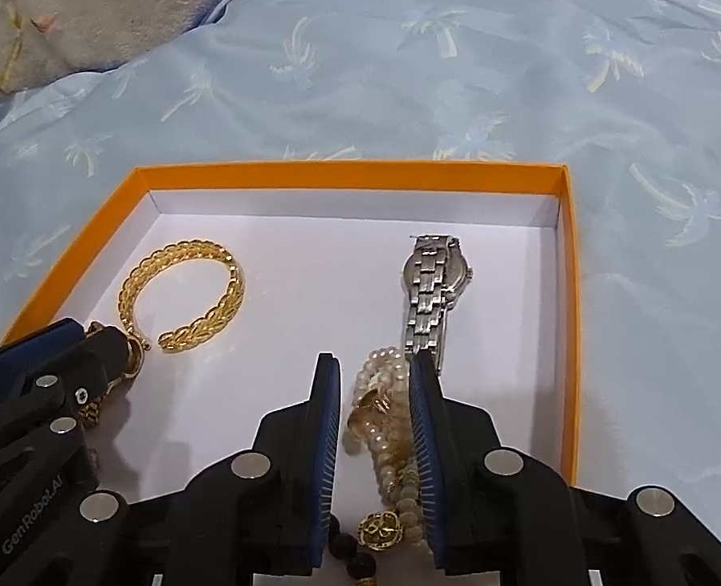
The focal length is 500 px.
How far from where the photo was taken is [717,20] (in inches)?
8.97

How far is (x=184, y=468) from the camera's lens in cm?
15.5

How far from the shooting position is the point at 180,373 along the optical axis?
0.182 meters

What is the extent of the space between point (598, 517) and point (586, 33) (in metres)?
0.250

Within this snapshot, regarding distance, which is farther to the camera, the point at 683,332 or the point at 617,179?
the point at 617,179

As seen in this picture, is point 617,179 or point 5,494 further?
point 617,179

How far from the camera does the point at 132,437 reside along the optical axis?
166 millimetres

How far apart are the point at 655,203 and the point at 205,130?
250 millimetres

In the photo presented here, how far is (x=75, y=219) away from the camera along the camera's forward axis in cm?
26.3

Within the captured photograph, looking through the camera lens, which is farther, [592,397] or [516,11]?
[516,11]

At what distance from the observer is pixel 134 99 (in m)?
0.326

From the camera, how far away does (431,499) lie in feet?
0.257

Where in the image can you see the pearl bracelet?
(387, 415)

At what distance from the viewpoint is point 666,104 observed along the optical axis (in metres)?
0.199

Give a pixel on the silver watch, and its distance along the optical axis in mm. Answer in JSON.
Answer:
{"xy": [435, 293], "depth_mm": 166}

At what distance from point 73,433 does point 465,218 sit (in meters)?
0.163

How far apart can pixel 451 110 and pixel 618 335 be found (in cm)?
13.6

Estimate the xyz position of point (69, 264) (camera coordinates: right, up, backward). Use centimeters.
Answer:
(-13.3, 1.0, -19.9)

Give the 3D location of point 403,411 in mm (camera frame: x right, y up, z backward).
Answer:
(13, -36, -147)
